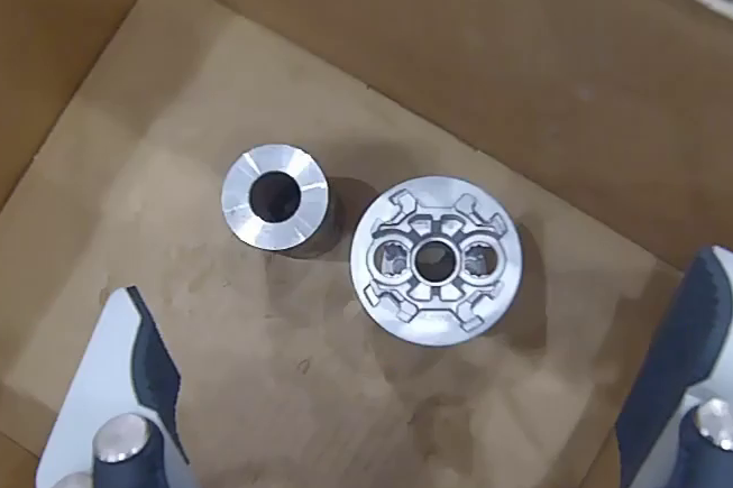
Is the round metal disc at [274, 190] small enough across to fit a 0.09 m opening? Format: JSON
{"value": true}
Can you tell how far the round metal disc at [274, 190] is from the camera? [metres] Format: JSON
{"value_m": 0.203}
